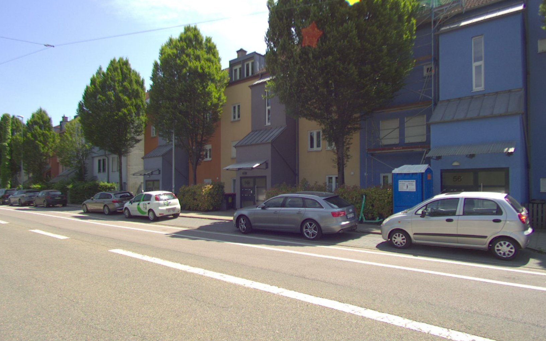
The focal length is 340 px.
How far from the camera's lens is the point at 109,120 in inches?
1067

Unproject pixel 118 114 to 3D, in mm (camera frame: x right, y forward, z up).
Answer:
(-12931, 27342, 4587)

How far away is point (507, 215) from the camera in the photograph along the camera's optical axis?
7.95 meters

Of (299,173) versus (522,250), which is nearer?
(522,250)

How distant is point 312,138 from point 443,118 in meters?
8.36

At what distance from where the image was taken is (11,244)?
8558mm

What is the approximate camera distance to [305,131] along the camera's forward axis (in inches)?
823

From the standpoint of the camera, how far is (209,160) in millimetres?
26564

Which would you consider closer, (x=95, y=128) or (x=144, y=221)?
(x=144, y=221)

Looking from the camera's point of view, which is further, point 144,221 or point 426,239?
point 144,221

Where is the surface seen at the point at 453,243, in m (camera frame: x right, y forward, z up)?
(4.47, 8.59, -1.76)

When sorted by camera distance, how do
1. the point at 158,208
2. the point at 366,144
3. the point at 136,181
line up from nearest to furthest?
the point at 158,208, the point at 366,144, the point at 136,181

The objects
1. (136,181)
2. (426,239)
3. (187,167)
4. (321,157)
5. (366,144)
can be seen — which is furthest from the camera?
(136,181)

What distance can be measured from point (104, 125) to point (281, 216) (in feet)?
71.6

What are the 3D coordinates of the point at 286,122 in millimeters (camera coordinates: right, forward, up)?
(795, 20548, 2857)

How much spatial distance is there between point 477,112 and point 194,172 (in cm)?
1693

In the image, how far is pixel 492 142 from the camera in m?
12.8

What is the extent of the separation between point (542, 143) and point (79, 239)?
1714 centimetres

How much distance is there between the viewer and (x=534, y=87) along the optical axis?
14.2 metres

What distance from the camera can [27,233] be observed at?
1071 centimetres

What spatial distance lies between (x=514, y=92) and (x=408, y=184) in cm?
553

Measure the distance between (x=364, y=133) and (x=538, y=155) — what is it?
24.1 feet

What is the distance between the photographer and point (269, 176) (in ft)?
63.2
